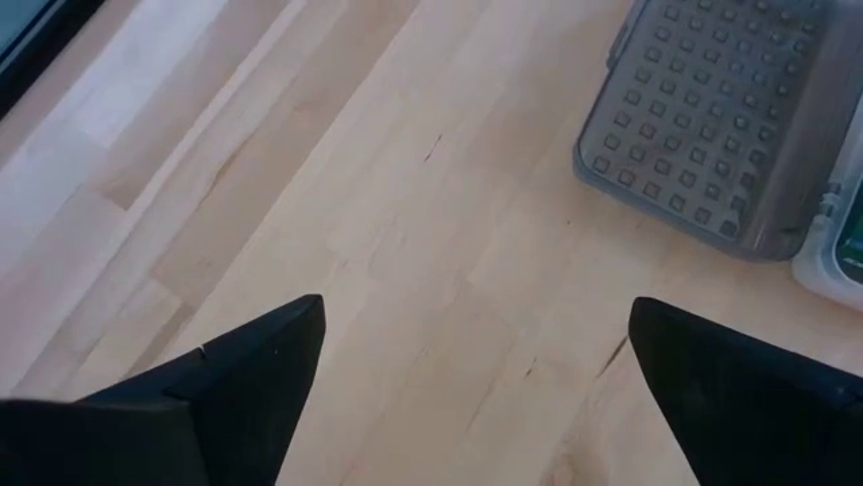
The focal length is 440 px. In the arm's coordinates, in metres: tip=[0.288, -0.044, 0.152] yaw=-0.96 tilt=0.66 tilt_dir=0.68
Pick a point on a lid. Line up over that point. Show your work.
Lid: at (708, 110)
Where the gripper would land: (469, 359)
Error right in the picture ≈ 0.158 m
Error up in the picture ≈ 0.153 m
Picture right, in the arm's axes = (cos(yaw), sin(yaw)) = (cos(-0.96), sin(-0.96)) = (0.574, -0.819)
Picture up, in the arm's axes = (-sin(yaw), cos(yaw)) = (0.819, 0.574)
Move = error right * picture right + error up * picture up = 0.158 * (0.574, -0.819) + 0.153 * (0.819, 0.574) = (0.216, -0.042) m
New position = tip + move = (0.288, -0.044) + (0.216, -0.042) = (0.504, -0.086) m
Length of the move = sqrt(0.216^2 + (-0.042)^2) = 0.220 m
Lined up to begin with (within 0.02 m)? 0.220 >= 0.02, so no
